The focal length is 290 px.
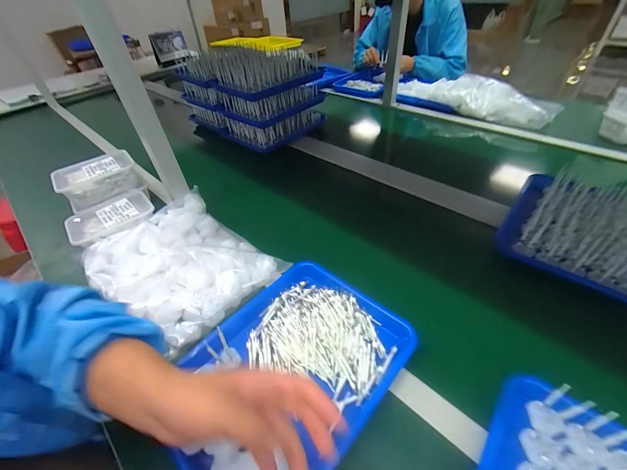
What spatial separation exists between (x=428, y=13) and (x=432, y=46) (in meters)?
0.136

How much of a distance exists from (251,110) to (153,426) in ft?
2.681

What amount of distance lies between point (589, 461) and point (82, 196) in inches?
37.28

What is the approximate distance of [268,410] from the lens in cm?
25.0

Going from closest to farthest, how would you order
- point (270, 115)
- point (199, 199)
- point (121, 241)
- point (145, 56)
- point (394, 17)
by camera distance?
point (121, 241)
point (199, 199)
point (270, 115)
point (394, 17)
point (145, 56)

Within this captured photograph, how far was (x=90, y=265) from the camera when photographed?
1.823 ft

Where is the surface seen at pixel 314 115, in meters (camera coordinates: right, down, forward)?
(0.002, -0.432, 1.050)

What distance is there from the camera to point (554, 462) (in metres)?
0.324

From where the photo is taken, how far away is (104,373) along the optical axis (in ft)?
0.900

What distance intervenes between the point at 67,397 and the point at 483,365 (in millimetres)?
744

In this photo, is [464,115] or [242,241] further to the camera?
[464,115]

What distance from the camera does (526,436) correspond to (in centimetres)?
34.4

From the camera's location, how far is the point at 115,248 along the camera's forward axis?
1.880ft

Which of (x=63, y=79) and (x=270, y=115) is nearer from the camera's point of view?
(x=270, y=115)

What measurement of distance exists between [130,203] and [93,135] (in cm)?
72.1

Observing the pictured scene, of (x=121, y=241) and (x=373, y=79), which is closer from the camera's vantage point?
(x=121, y=241)

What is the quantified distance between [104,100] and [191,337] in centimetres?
146.2

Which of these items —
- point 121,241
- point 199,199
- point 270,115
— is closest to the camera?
point 121,241

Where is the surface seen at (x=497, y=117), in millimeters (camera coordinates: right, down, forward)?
(639, -409, 1006)

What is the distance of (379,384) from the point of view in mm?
398

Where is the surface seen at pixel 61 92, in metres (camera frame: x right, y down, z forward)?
(-1.182, -0.669, 1.359)

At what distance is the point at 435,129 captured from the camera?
1.191m

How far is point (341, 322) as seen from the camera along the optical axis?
0.447m
